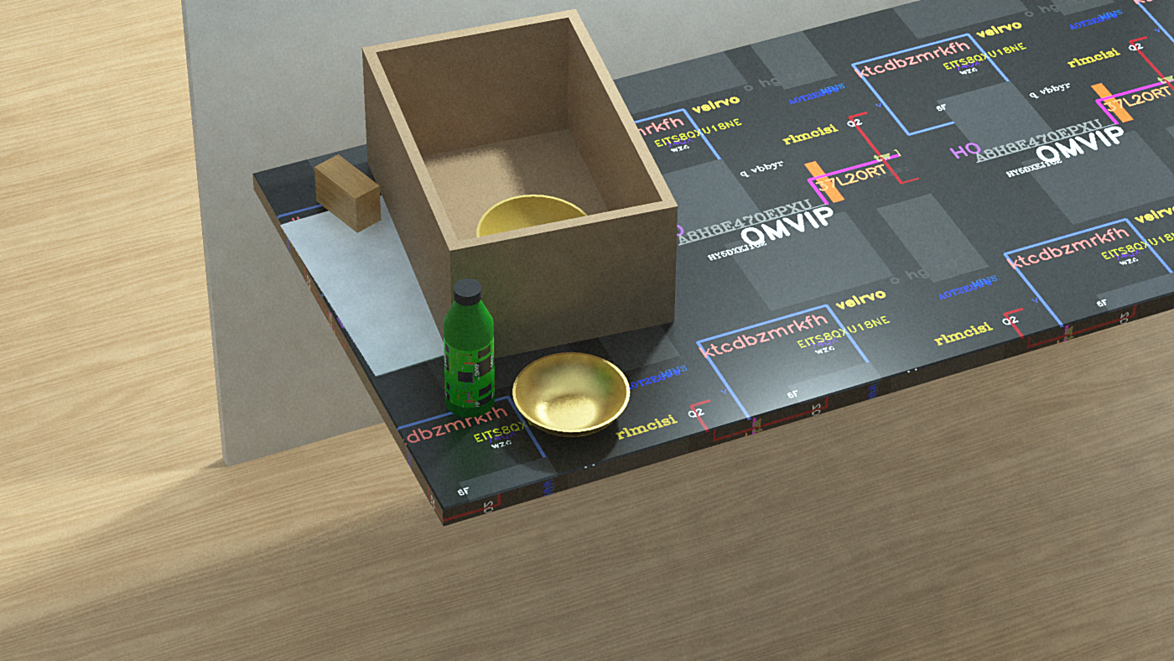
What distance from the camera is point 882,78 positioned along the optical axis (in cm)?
417.5

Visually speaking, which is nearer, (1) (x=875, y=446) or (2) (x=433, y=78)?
(2) (x=433, y=78)

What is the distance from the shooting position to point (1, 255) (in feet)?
16.158

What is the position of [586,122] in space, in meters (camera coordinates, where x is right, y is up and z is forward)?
(0.000, 0.246, 3.996)

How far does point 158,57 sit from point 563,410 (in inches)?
69.48

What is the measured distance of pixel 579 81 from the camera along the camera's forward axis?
13.086ft

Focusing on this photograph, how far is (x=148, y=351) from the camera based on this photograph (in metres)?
4.771

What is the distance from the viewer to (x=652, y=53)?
4439 mm

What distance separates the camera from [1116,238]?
3.949 metres

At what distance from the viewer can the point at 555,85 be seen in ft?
13.259

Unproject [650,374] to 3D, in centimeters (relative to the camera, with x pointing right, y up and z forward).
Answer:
(7.0, -4.9, 377.0)

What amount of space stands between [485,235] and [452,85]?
23.4cm

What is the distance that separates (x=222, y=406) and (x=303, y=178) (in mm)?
594

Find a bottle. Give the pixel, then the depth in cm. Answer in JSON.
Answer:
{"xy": [469, 352], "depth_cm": 365.2}

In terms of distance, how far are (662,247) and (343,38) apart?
2.157 ft

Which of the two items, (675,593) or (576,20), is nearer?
(576,20)

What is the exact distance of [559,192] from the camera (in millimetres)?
4002

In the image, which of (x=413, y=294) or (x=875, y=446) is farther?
(x=875, y=446)
